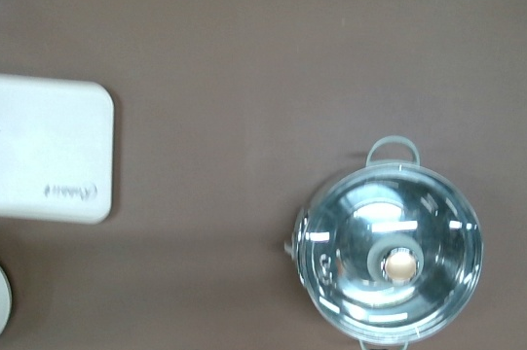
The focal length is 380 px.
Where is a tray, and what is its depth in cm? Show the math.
Position in the image: (50, 148)
Endpoints: (51, 220), (55, 79)
Size in pixels = √((55 - 51)² + (220 - 79)²) = 141 px
Actual size ≈ 22.7 cm
Depth = focal length · actual size / size in pixels = 380 · 22.7 / 141 = 61.2 cm
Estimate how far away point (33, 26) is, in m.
0.586
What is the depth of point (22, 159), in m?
0.605
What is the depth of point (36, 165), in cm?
60.7
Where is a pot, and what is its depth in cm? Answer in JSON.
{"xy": [390, 253], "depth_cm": 43.9}
